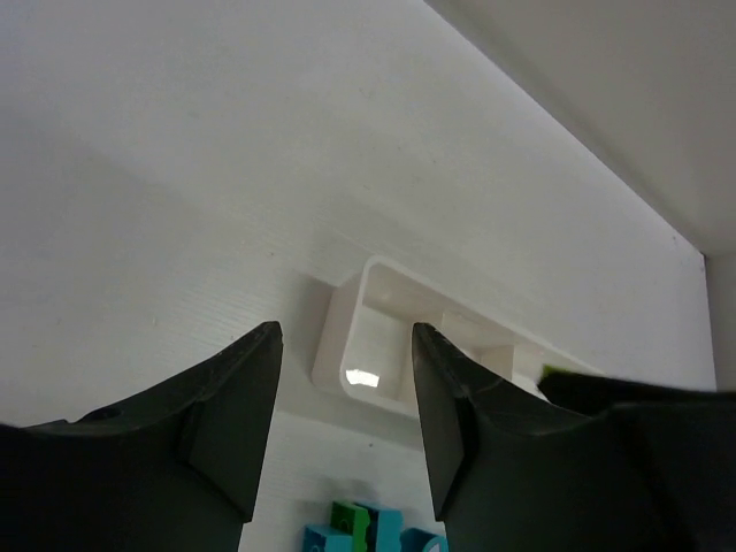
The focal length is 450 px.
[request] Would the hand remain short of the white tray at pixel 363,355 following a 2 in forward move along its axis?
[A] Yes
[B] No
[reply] [A]
